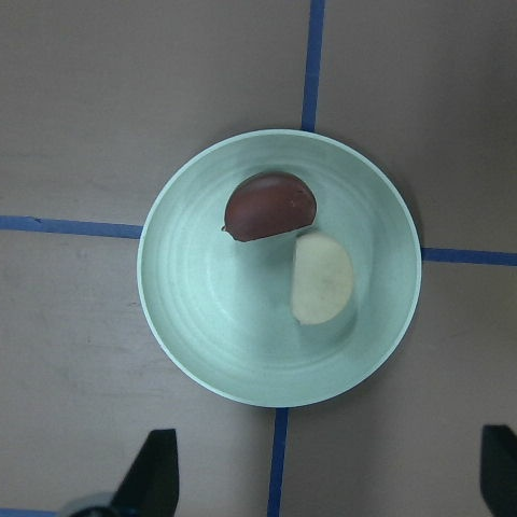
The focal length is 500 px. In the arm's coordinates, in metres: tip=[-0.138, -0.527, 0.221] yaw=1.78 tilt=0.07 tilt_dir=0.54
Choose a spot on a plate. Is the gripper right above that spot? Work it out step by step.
Plate: pixel (213, 291)
Where the gripper would land: (299, 299)
Offset right in the image ≈ -0.063 m
Offset up in the image ≈ -0.003 m
Image right, in the arm's axes = (cos(yaw), sin(yaw)) = (cos(1.78), sin(1.78)) = (-0.208, 0.978)
Image up, in the arm's axes = (-sin(yaw), cos(yaw)) = (-0.978, -0.208)
Move = offset right × image right + offset up × image up = -0.063 × (-0.208, 0.978) + (-0.003) × (-0.978, -0.208) = (0.016, -0.061) m
Goal = tip + move = (-0.138, -0.527) + (0.016, -0.061) = (-0.122, -0.588) m
Length of the move = √(0.016² + (-0.061)²) = 0.063 m
Lined up (within 0.02 m)? 0.063 ≥ 0.02, so no
